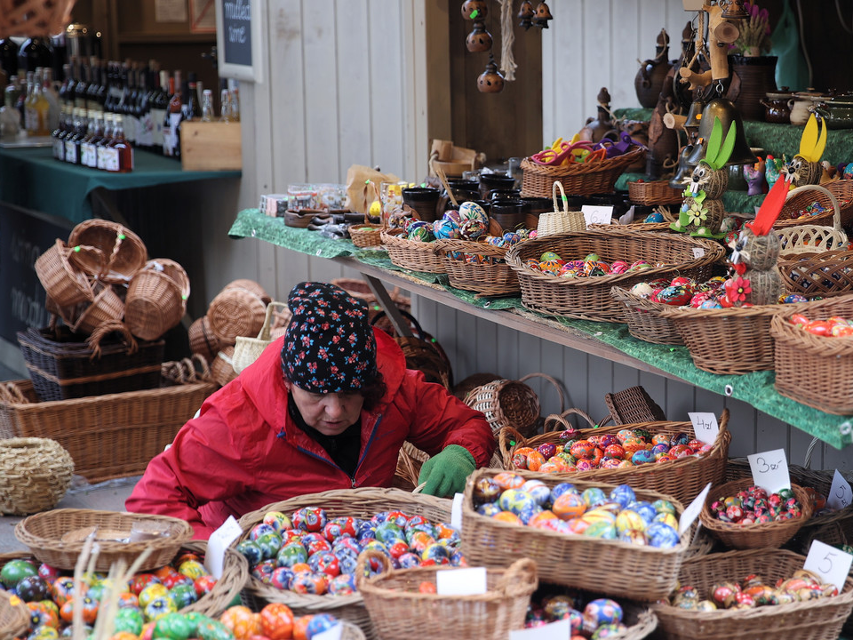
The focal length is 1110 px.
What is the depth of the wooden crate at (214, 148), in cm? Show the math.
Edges: (180, 145), (241, 145)
Real size ≈ 30.2 cm
Apparent size = 241 - 180 = 61 px
Depth = focal length · real size / apparent size = 1110 · 30.2 / 61 = 549.5 cm
